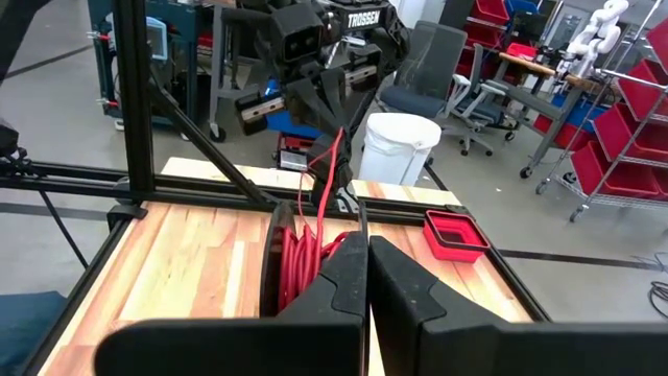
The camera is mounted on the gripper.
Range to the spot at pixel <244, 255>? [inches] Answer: It's roughly 23.3 inches from the lens.
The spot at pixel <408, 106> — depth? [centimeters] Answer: I'd estimate 271.1 centimeters.
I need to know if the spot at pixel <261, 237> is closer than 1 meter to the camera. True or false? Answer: true
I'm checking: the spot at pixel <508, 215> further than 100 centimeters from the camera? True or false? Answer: true
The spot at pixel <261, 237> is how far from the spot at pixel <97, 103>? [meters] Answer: Straight line: 2.725 meters.
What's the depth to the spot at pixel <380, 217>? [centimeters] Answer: It's 76.3 centimeters away.
